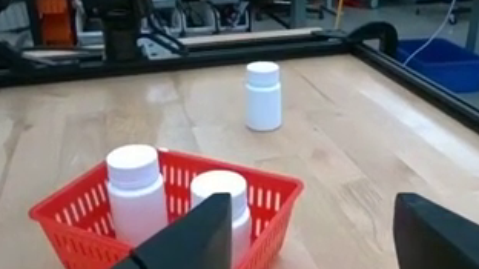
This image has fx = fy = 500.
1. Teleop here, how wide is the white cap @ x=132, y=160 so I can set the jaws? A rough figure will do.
approximately 3 cm
